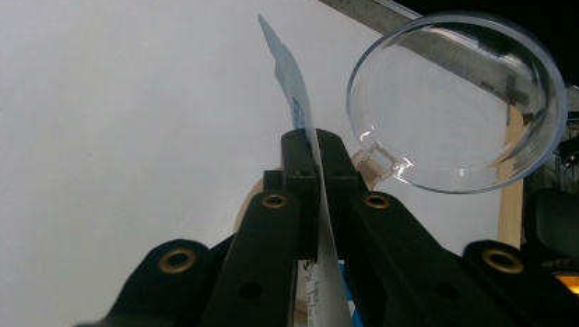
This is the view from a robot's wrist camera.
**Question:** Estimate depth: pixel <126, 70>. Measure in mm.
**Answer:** 255 mm

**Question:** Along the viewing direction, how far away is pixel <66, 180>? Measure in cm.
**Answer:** 21.3 cm

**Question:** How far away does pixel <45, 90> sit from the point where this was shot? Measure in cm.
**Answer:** 23.2 cm

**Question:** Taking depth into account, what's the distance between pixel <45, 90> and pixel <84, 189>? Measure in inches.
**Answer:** 3.5 in

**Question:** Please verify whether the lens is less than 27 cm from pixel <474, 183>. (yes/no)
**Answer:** yes

